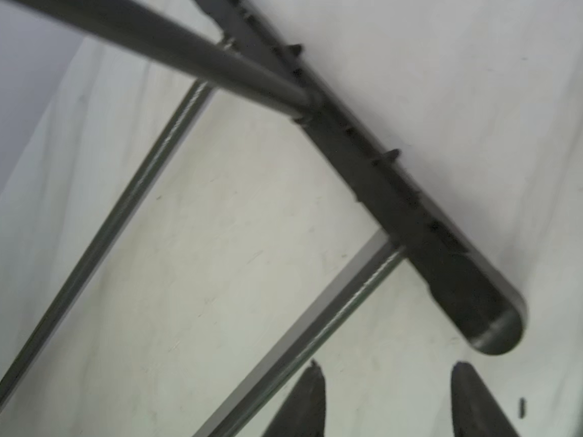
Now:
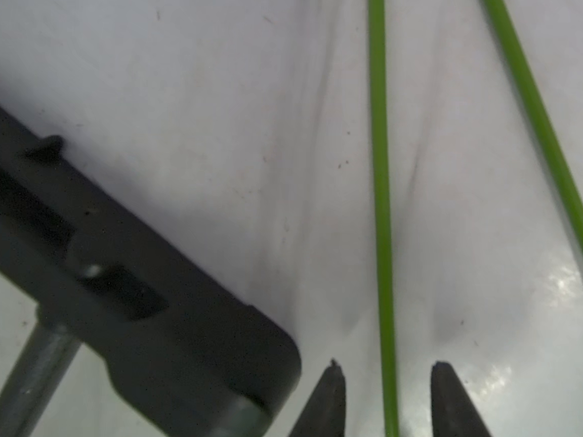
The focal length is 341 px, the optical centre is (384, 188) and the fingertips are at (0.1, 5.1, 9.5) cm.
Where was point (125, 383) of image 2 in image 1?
[438, 288]
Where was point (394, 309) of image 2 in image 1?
out of view
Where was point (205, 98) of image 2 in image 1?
[492, 138]
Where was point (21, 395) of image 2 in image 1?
[361, 284]
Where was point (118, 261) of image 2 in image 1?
[437, 219]
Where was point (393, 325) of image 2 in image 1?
out of view
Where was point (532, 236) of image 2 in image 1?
out of view
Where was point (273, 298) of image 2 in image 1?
[515, 268]
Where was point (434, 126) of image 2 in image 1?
out of view
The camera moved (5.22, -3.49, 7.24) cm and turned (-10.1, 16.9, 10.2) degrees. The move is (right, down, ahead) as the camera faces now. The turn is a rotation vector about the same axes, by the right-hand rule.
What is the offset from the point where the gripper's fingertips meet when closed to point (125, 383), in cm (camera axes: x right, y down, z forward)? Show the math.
Same point in image 1: (438, 288)
Lens distortion: small
Without the rotation = (438, 288) rotated by (10.1, -16.9, -10.2) degrees = (348, 223)
Disparity in x = 348 - 125 = 223 px
Pixels from centre = 348 - 384 = -36 px
Depth = (focal length * move right - pixels from centre * move ahead) / disparity = (341 * 5.22 - (-36) * 7.24) / 223 = (1780.02 - (-260.64)) / 223 = 2040.66 / 223 = 9.2 cm
Right of the camera: about -7.0 cm
Down from the camera: about 4.9 cm
Offset = (right, down, depth) - fingertips = (-7.0, 4.9, 9.2) - (0.1, 5.1, 9.5) = (-7.1, -0.2, -0.3) cm
Would the fingertips close on that exact spot? no
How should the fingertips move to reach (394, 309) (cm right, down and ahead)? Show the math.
Same point in image 1: out of view, so can't triangulate
Depth: about 10.8 cm
Right of the camera: about 0.3 cm
Down from the camera: about 3.6 cm
Offset = (right, down, depth) - fingertips = (0.3, 3.6, 10.8) - (0.1, 5.1, 9.5) = (0.2, -1.5, 1.3) cm
Would the fingertips close on that exact spot? no
